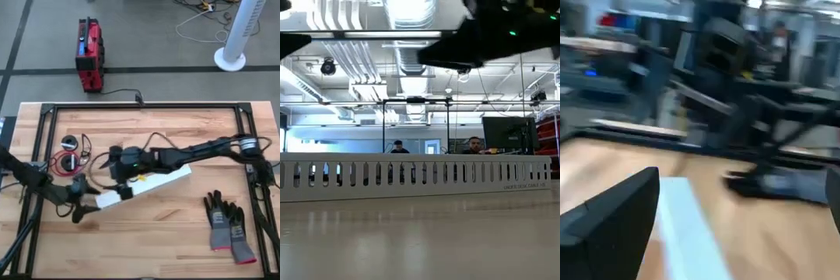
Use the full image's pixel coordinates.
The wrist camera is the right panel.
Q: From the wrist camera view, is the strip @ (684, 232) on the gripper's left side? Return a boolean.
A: true
